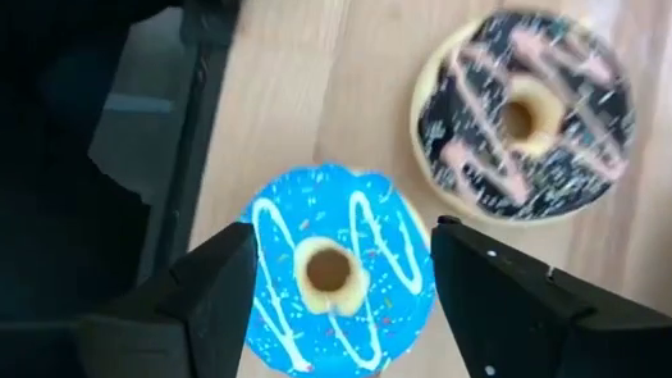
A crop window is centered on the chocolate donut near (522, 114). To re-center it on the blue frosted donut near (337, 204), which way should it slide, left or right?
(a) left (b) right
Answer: a
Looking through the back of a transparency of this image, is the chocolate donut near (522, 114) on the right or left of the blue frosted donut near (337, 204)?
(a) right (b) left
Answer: b
